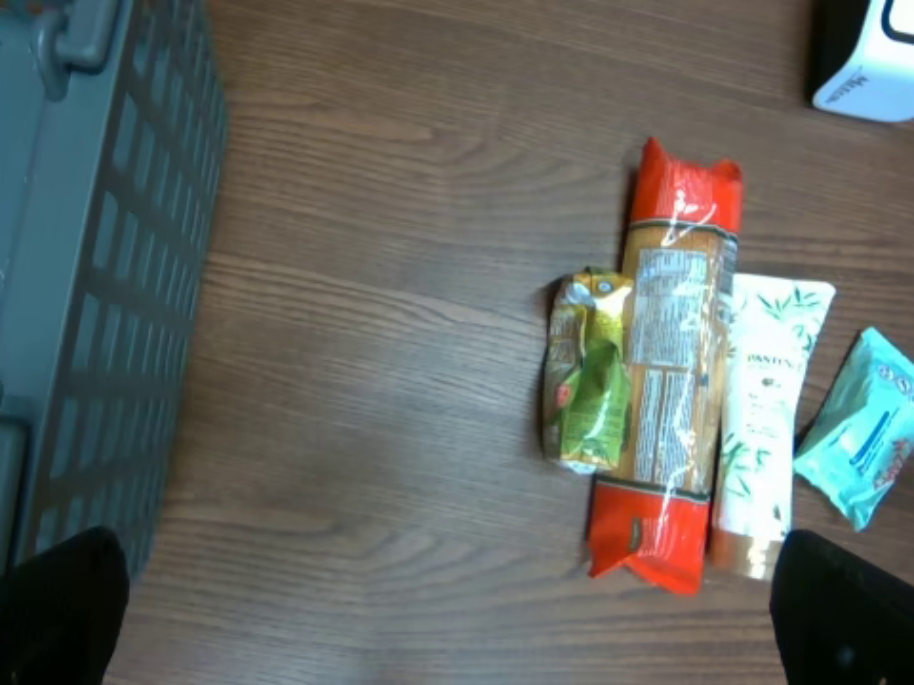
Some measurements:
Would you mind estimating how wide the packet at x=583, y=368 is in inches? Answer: 2.2
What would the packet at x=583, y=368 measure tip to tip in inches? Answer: 5.0
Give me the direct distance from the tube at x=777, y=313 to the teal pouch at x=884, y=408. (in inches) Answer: 4.0
